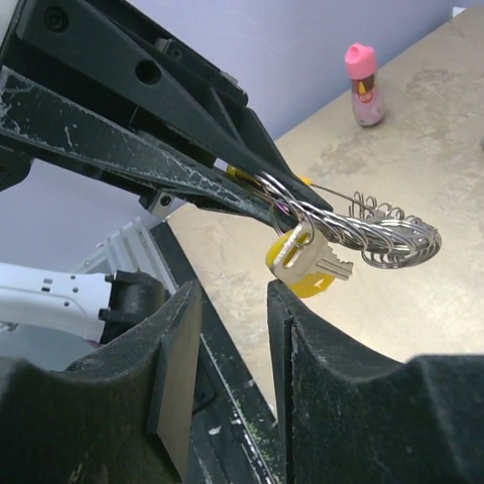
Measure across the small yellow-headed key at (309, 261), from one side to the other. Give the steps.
Actual size ≈ 1.9 cm
Edges: (286, 284), (328, 244)
Size in pixels = √((328 - 286)² + (284 - 244)²) = 58 px
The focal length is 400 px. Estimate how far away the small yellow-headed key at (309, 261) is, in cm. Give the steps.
Distance = focal length × actual size / size in pixels = 400 × 1.9 / 58 = 13.1 cm
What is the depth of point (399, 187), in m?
0.56
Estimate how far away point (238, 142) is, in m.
0.14
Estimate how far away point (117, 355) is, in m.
0.08
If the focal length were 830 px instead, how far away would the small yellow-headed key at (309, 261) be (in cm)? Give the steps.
Distance = focal length × actual size / size in pixels = 830 × 1.9 / 58 = 27.2 cm
